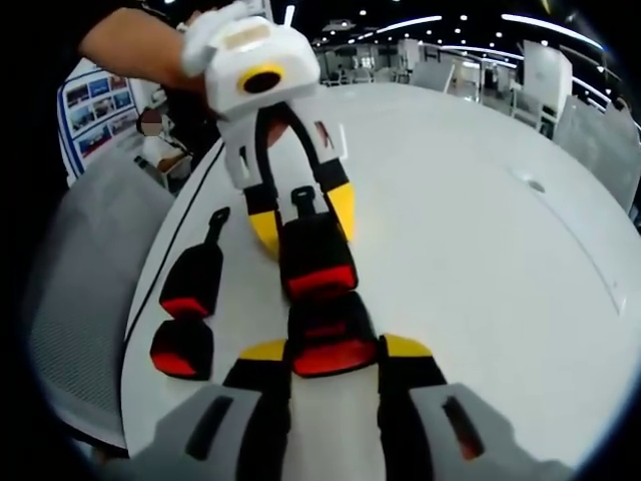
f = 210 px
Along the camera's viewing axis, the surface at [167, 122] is 0.717m out.
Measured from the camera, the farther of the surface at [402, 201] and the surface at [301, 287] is the surface at [402, 201].
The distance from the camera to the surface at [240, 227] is 0.229m.
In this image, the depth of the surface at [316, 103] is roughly 0.129m.
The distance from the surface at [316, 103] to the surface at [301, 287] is 0.131m.
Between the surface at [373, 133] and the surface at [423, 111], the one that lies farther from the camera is the surface at [423, 111].
